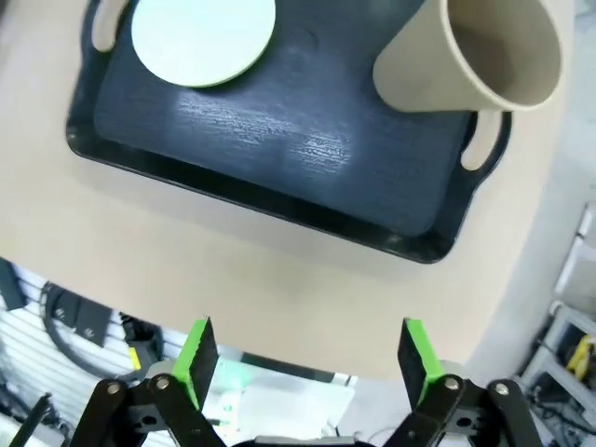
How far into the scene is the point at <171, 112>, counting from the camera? around 28.0 centimetres
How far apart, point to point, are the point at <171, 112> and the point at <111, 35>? around 11.2 centimetres
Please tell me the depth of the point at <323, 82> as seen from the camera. around 28.1 centimetres
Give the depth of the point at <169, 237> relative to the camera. around 31.0 centimetres
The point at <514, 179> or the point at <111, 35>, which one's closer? the point at <111, 35>
